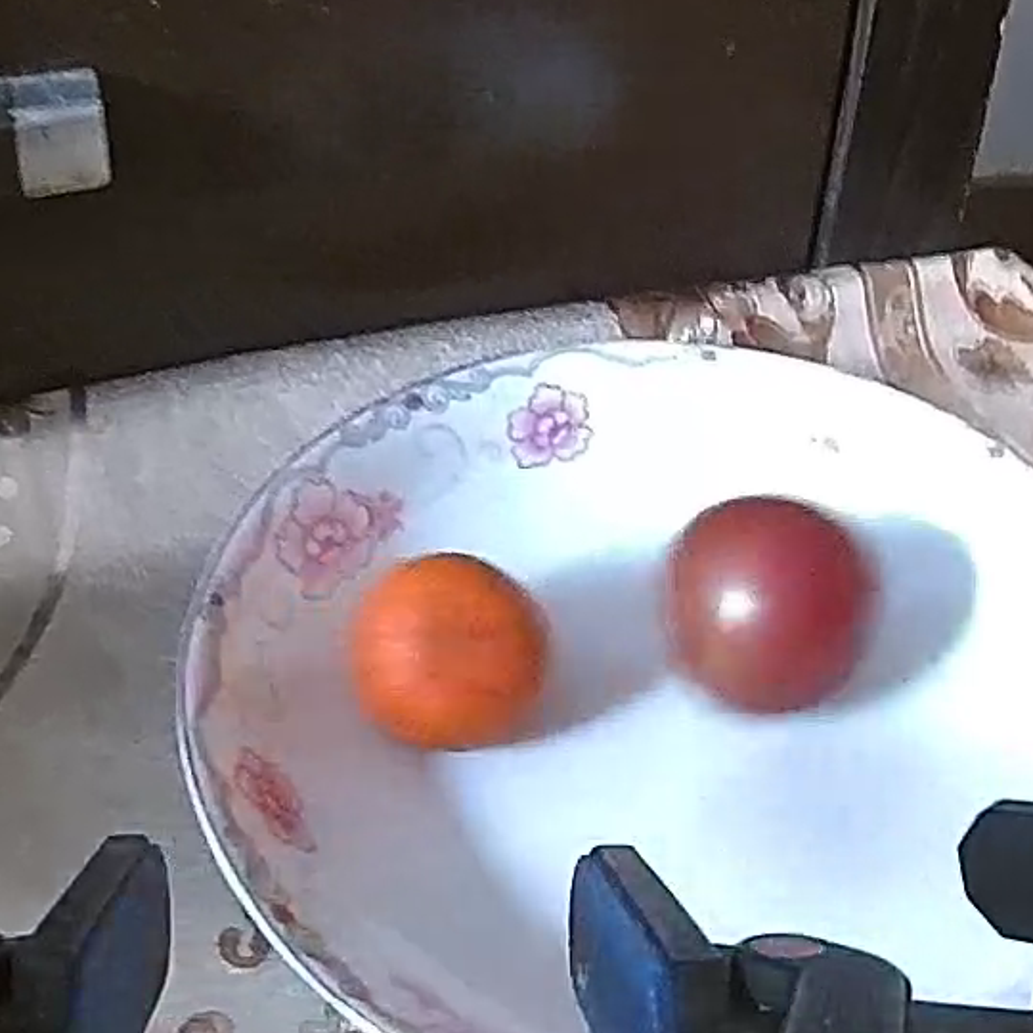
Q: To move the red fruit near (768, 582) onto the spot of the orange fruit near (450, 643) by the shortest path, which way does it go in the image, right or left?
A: left
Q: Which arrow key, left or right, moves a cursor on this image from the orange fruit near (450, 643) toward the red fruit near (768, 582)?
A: right
